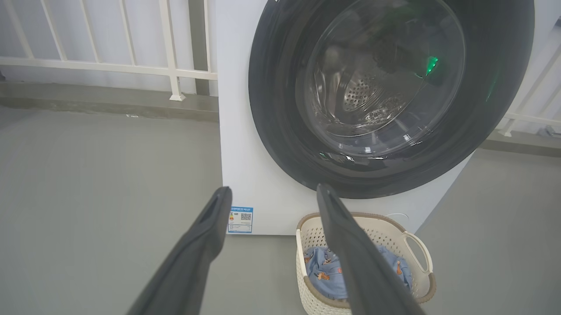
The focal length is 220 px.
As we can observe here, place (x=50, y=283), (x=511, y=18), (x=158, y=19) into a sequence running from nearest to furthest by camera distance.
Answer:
1. (x=511, y=18)
2. (x=50, y=283)
3. (x=158, y=19)

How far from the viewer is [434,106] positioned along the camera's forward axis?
43.9 cm

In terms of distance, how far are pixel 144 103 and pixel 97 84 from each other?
1.107ft

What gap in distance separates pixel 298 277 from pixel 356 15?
51.1 centimetres

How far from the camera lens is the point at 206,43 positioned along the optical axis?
3.273ft

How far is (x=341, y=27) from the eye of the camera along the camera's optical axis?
351 millimetres

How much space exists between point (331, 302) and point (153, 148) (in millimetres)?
880

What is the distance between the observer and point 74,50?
3.171ft

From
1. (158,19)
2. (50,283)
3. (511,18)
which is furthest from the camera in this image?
(158,19)

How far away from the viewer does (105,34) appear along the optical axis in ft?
3.107

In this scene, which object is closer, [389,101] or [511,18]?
[511,18]

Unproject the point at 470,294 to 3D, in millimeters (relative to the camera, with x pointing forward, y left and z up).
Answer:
(546, -503, -367)

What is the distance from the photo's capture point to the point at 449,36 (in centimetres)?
35.5

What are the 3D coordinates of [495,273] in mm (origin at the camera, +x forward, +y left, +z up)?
(607, -640, -349)

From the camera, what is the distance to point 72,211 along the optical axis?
1.991 ft

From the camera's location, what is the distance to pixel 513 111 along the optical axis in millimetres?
1312

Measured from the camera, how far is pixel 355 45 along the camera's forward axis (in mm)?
381

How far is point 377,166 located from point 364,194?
7.5 cm

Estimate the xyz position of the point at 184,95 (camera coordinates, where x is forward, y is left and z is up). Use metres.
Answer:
(1.197, 0.528, 0.336)

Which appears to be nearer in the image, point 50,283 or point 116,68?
point 50,283

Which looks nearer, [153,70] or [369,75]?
[369,75]

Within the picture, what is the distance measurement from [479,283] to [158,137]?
1277 millimetres

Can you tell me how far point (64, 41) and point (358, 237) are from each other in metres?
1.449
